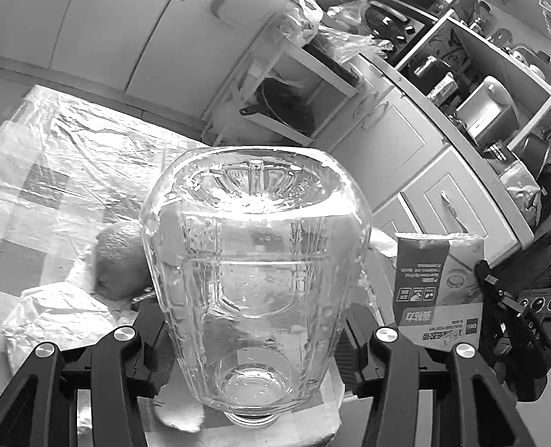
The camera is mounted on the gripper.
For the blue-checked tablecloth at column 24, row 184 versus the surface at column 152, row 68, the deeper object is the surface at column 152, row 68.
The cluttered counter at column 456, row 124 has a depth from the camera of 710 mm.
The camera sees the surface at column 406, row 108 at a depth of 809 mm.
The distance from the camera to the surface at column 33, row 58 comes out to 660 mm.
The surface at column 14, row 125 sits 237 mm from the camera.
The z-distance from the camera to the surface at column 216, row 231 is 67 mm.
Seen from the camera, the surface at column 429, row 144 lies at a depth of 733 mm.
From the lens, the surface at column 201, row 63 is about 946 mm away.
